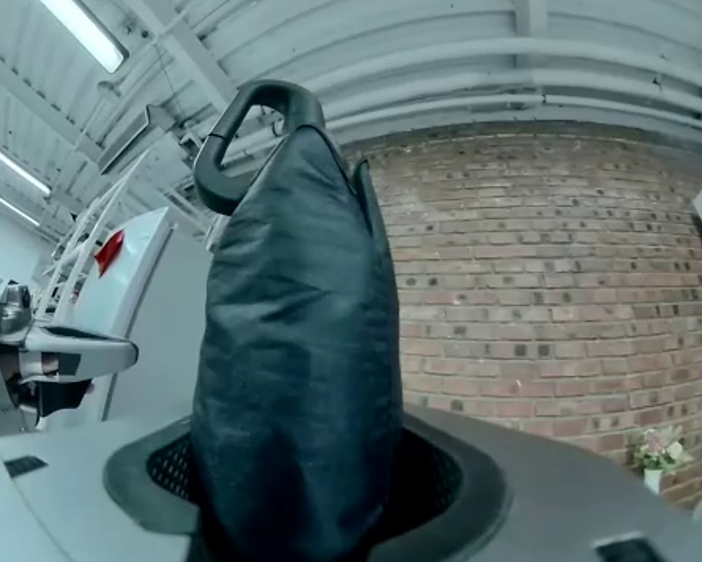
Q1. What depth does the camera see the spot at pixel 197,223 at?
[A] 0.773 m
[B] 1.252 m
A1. B

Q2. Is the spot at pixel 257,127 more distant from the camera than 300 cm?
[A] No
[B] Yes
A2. A

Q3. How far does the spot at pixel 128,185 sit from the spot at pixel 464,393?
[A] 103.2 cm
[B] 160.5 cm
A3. B

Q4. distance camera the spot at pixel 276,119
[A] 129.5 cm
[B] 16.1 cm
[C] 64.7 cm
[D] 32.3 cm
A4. A

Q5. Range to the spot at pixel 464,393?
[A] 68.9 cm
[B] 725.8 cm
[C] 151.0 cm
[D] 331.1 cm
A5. A

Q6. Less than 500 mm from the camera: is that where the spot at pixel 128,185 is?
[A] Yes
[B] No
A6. B

